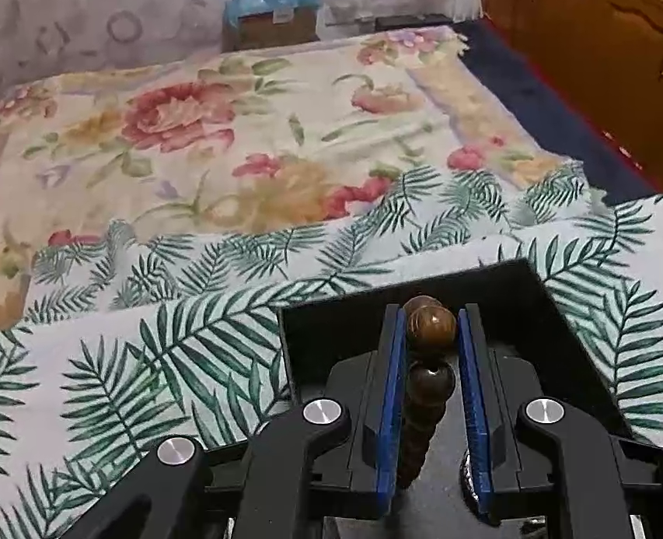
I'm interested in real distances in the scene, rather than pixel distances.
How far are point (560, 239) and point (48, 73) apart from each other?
209.7 cm

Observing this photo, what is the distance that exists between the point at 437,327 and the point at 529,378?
0.030 meters

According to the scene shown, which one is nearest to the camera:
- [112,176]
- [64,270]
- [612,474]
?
[612,474]

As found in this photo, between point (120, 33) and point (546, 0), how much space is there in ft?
5.652

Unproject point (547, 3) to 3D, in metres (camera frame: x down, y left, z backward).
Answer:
(-1.023, -0.805, -1.500)

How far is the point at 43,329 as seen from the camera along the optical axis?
281 mm

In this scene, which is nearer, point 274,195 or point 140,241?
point 140,241

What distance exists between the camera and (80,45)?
1.635 m

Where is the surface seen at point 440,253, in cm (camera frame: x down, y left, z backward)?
(-1.0, -7.1, -30.9)

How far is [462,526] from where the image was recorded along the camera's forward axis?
0.194 meters

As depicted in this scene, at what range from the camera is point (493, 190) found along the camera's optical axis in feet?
2.329

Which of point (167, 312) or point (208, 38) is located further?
point (208, 38)

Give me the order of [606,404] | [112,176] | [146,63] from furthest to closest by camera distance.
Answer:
[146,63], [112,176], [606,404]

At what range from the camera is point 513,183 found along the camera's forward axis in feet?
2.574

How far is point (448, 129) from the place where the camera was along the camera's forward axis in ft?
3.008

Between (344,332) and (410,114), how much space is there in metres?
0.828

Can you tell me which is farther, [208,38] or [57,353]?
[208,38]

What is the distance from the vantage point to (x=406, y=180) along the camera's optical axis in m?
0.723

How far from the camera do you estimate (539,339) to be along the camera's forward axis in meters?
0.224

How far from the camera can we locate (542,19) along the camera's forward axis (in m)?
1.560

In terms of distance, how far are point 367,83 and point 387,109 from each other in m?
0.128

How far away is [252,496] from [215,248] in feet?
2.150

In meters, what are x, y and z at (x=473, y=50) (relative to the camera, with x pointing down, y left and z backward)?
(-0.602, -0.378, -1.175)
